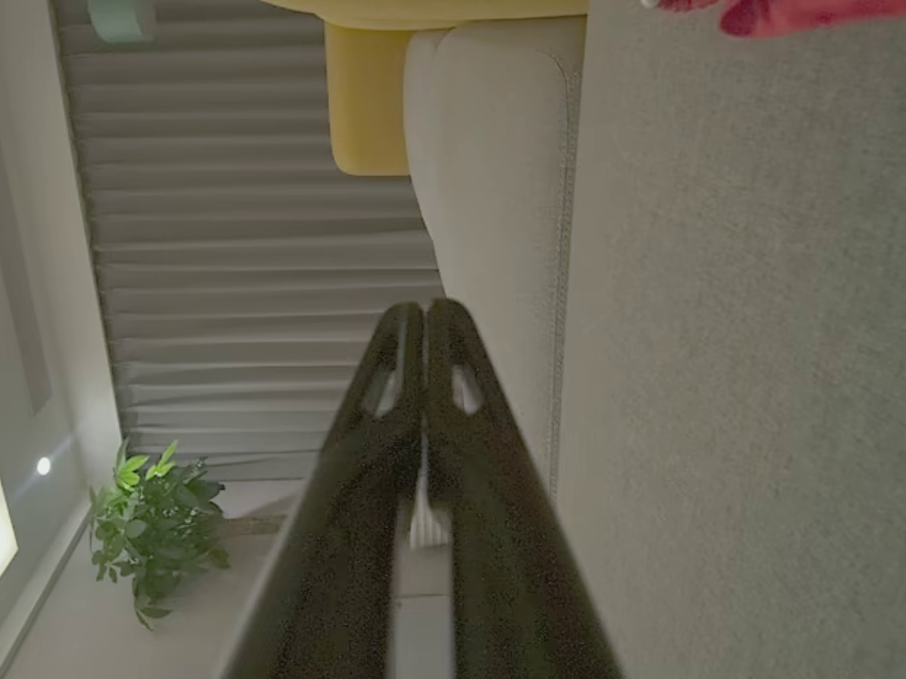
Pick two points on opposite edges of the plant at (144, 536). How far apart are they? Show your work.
Physical size ≈ 60.4 cm
Edges: (94, 539), (216, 532)
Apparent size = √((216 - 94)² + (539 - 532)²) = 122 px
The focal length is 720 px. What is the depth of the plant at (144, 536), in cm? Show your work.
Depth = focal length · physical size / apparent size = 720 · 60.4 / 122 = 356.5 cm
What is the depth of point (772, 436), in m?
0.205
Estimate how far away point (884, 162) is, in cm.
15.9
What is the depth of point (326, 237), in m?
4.094
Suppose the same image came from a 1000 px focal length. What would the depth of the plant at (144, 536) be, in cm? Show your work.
Depth = focal length · physical size / apparent size = 1000 · 60.4 / 122 = 495.1 cm
